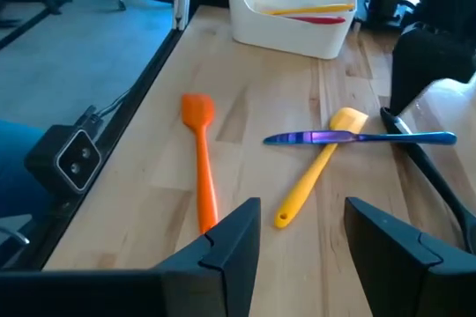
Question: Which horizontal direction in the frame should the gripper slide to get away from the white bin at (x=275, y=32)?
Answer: right

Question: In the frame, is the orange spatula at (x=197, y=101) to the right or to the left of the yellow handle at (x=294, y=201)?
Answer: left

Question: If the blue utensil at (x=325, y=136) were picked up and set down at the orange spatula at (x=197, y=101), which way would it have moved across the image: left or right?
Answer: left

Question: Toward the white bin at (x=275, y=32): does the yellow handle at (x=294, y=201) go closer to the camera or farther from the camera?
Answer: farther

